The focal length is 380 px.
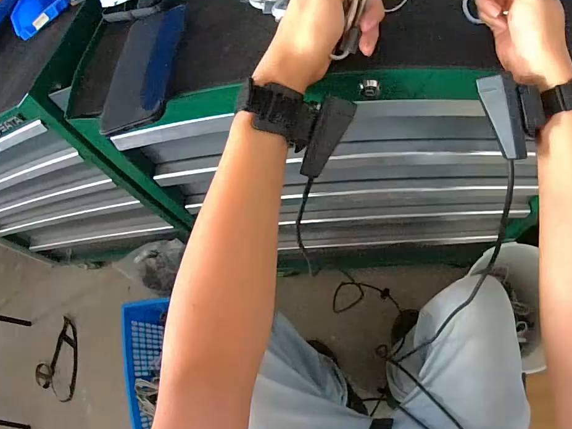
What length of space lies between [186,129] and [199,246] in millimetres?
191

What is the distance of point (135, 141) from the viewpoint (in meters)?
0.418

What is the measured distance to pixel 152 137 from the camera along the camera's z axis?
0.418 metres

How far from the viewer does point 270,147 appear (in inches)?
10.95

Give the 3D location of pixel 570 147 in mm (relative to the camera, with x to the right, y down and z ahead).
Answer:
(207, -57, 222)

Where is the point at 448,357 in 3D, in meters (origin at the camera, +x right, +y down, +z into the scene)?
(0.231, 0.209, 0.487)

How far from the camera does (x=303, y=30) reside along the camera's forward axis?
25.9 centimetres

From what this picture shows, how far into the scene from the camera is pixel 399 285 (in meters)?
0.974

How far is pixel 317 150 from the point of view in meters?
0.308

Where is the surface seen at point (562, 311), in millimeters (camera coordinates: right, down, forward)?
(204, 70, 221)

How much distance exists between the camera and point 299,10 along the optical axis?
0.850ft

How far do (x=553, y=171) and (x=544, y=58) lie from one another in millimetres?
94

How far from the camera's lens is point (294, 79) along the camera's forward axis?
0.905ft

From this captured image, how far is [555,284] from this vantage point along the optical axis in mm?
231
